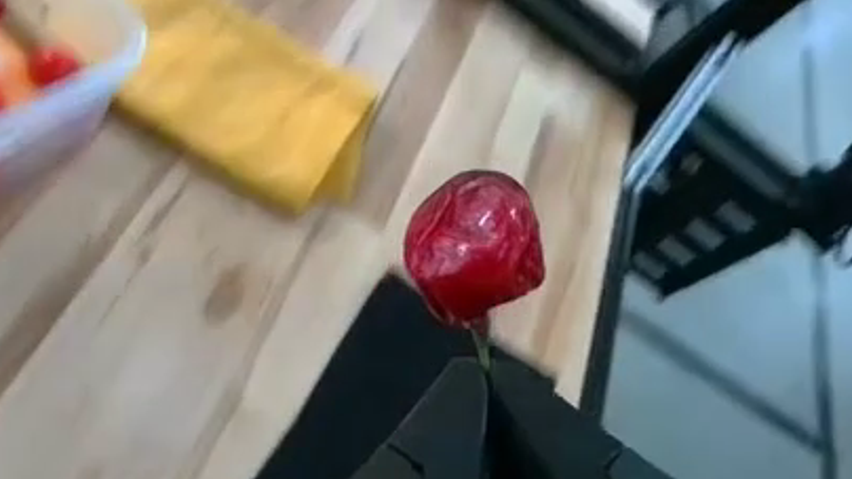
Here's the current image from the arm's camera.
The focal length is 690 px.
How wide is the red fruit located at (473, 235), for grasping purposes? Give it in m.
0.021 metres
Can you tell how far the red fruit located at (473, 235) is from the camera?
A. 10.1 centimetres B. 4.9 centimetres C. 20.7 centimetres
A
